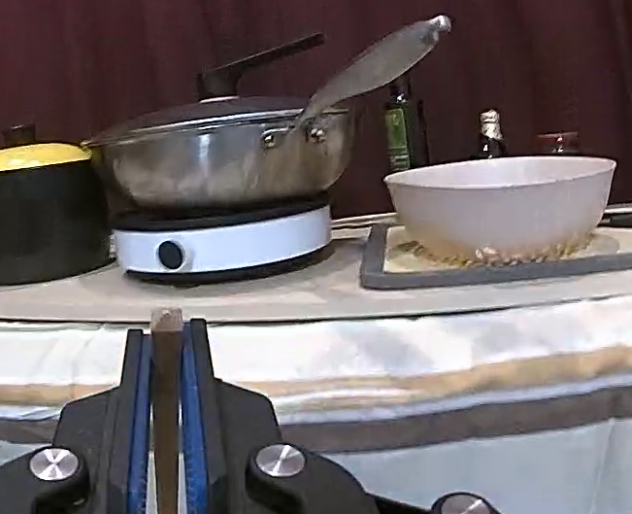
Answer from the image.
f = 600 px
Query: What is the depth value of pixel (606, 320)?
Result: Measured from the camera, pixel (606, 320) is 17.3 inches away.
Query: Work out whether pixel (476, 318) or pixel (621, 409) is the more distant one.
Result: Ranking pixel (476, 318) and pixel (621, 409) by depth, the farther comes out as pixel (476, 318).
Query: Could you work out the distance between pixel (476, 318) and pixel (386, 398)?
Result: Pixel (476, 318) and pixel (386, 398) sit about 4.1 inches from each other.
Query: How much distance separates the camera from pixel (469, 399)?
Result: Along the camera's viewing axis, pixel (469, 399) is 16.9 inches out.
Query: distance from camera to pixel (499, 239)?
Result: From the lens, pixel (499, 239) is about 19.5 inches away.
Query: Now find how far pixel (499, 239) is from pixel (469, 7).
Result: Between pixel (469, 7) and pixel (499, 239), the distance is 21.3 inches.
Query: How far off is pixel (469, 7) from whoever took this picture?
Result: Relative to the camera, pixel (469, 7) sits at a depth of 34.4 inches.
